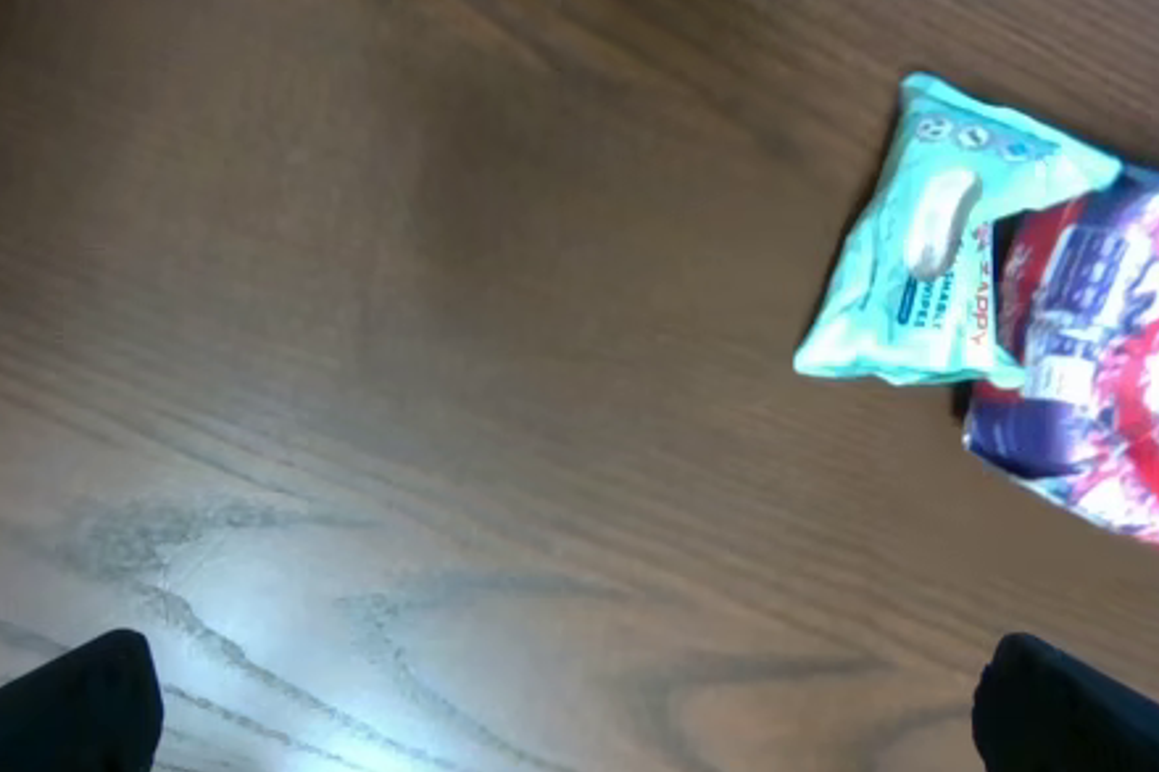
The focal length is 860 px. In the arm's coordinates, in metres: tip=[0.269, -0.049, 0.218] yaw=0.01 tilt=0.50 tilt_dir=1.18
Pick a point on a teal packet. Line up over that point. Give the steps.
Teal packet: pixel (978, 167)
Spot straight below the gripper: (436, 467)
Gap right in the picture ≈ 0.200 m
Gap up in the picture ≈ 0.116 m
Picture right, in the arm's axes = (cos(yaw), sin(yaw)) = (cos(0.01), sin(0.01)) = (1.000, 0.010)
Picture up, in the arm's axes = (-sin(yaw), cos(yaw)) = (-0.010, 1.000)
Move = gap right * picture right + gap up * picture up = 0.200 * (1.000, 0.010) + 0.116 * (-0.010, 1.000) = (0.199, 0.118) m
New position = tip + move = (0.269, -0.049) + (0.199, 0.118) = (0.468, 0.069) m
Length of the move = sqrt(0.199^2 + 0.118^2) = 0.231 m
Lined up already (within 0.02 m)? 0.231 >= 0.02, so no
